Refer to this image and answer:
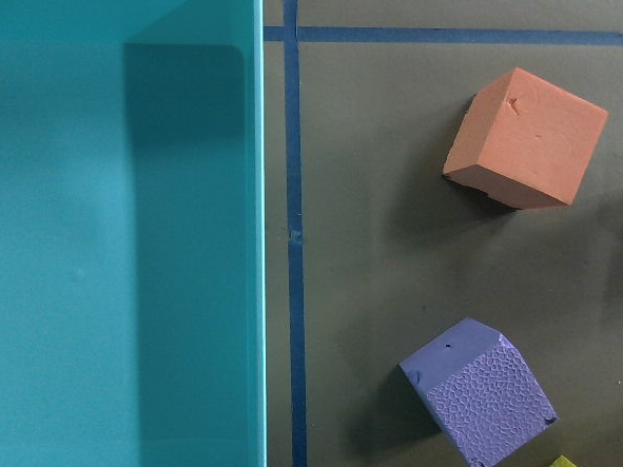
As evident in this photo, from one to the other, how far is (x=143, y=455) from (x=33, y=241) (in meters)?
0.159

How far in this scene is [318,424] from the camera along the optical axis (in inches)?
13.28

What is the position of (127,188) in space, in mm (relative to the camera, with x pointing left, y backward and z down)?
(120, -318, -30)

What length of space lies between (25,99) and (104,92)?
0.050m

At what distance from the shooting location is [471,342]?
310mm

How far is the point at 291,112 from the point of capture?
32.9 centimetres

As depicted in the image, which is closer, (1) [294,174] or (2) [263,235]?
(2) [263,235]

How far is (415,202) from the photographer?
1.115ft

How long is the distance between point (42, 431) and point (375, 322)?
0.233 m

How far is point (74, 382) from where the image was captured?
318 mm

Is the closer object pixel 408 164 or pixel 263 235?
pixel 263 235

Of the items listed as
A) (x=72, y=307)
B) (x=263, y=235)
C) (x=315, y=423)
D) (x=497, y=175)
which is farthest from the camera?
(x=315, y=423)

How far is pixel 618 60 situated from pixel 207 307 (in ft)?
1.104

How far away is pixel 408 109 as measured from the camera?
33.7 cm

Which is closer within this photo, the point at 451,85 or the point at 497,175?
the point at 497,175

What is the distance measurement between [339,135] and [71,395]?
0.815ft

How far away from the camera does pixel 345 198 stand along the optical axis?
335 millimetres

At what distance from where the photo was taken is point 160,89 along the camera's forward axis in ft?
1.045

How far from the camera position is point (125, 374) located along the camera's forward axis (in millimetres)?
322

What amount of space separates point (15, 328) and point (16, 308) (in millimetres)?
13

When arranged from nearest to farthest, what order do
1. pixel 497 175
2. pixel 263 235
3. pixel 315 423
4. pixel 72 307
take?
pixel 263 235 < pixel 497 175 < pixel 72 307 < pixel 315 423

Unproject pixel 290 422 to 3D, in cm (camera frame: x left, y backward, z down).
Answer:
(1.4, -33.5, 12.9)

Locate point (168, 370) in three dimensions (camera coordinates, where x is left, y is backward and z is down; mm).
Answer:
(95, -324, 91)
